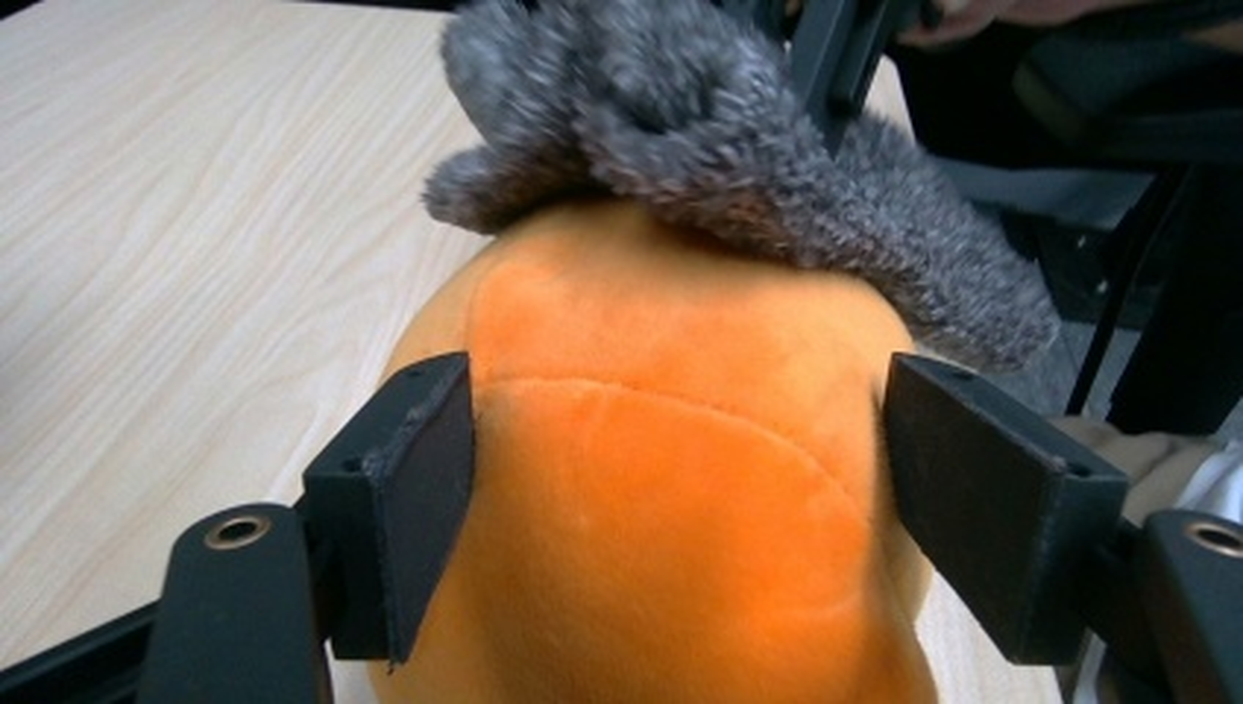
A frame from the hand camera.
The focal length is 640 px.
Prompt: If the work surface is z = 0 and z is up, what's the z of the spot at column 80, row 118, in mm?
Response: 0

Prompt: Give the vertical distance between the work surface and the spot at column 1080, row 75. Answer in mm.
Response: 52

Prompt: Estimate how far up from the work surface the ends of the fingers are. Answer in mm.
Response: 88

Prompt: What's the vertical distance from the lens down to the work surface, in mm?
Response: 178

